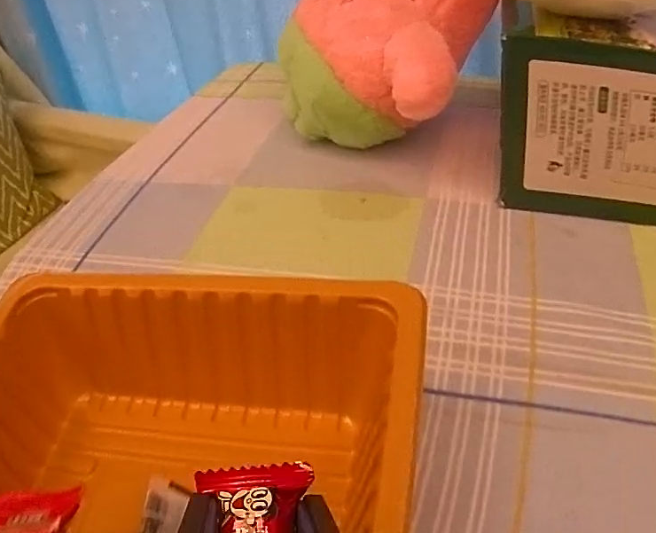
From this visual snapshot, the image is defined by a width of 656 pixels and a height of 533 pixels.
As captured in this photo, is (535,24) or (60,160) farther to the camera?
(60,160)

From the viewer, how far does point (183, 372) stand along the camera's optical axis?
328 millimetres

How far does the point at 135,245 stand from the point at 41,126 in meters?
0.840

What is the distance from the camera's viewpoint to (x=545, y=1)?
385 millimetres

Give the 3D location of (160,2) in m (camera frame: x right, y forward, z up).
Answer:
(-0.274, 1.062, 0.463)

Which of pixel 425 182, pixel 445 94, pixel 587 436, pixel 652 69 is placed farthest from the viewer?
pixel 425 182

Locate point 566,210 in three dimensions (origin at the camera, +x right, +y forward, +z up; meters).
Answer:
(0.165, 0.440, 0.042)

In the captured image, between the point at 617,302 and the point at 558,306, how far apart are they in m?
0.038

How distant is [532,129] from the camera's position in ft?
1.366

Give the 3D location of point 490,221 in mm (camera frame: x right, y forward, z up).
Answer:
(111, 444, 32)

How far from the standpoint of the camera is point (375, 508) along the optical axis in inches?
8.50

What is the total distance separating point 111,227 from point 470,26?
32.3 cm

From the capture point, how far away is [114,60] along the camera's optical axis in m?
1.192

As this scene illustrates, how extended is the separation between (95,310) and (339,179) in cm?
23.4

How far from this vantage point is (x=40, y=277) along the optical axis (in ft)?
1.071

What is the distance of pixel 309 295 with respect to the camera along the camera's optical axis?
30.1 cm

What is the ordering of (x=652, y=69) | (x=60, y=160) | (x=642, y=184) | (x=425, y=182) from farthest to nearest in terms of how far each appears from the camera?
(x=60, y=160) → (x=425, y=182) → (x=642, y=184) → (x=652, y=69)

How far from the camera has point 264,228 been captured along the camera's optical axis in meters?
0.457

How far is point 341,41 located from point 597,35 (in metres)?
0.192

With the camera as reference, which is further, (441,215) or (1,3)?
(1,3)

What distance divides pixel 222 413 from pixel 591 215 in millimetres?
283

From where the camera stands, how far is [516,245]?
1.378ft

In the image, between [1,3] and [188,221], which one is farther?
[1,3]
